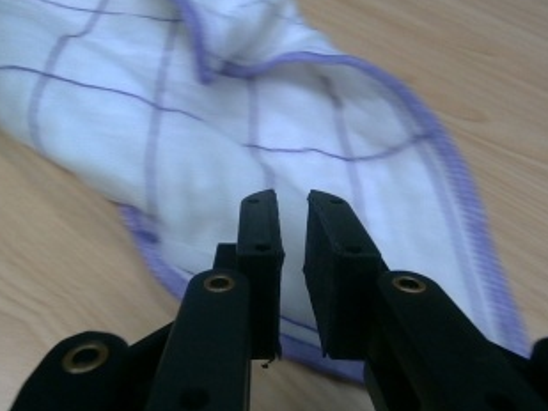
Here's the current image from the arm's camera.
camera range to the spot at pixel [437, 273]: 14 cm
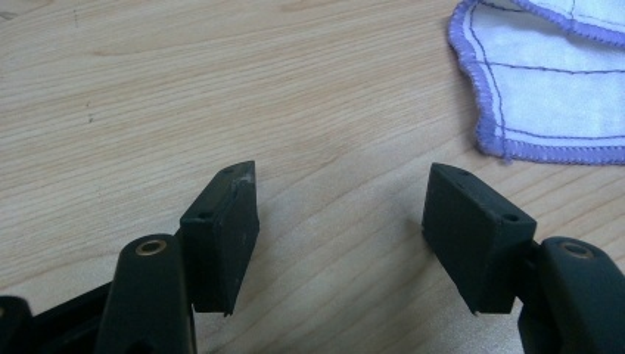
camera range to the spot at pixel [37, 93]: 14 cm
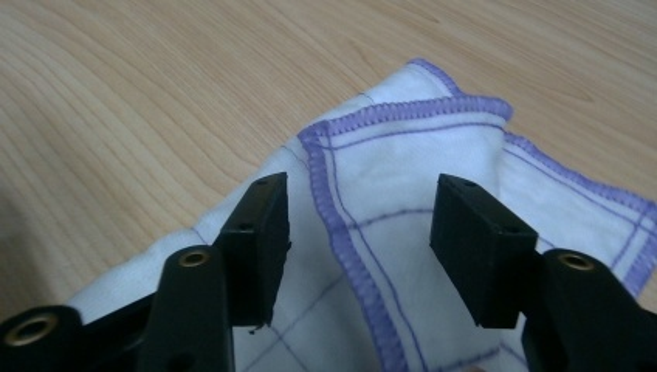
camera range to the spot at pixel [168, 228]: 13 cm
